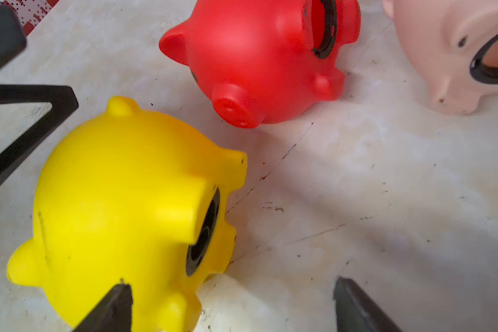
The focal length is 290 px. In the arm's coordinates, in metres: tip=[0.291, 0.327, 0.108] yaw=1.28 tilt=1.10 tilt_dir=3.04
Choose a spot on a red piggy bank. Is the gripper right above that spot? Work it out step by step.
Red piggy bank: pixel (271, 23)
Spot straight below the gripper: (289, 330)
Offset right in the image ≈ 0.024 m (measured in the arm's xy plane; from this camera angle, the point appears left of the landing spot)
Offset up in the image ≈ 0.130 m
Image right, in the arm's axes = (cos(yaw), sin(yaw)) = (cos(1.28), sin(1.28)) = (0.287, 0.958)
Image up, in the arm's axes = (-sin(yaw), cos(yaw)) = (-0.958, 0.287)
Move = offset right · image right + offset up · image up = 0.024 · (0.287, 0.958) + 0.130 · (-0.958, 0.287) = (-0.118, 0.060) m
Target = tip + move = (0.291, 0.327) + (-0.118, 0.060) = (0.173, 0.387) m
Length of the move = √((-0.118)² + 0.060²) = 0.132 m
Lined up (within 0.02 m)? 0.132 ≥ 0.02, so no
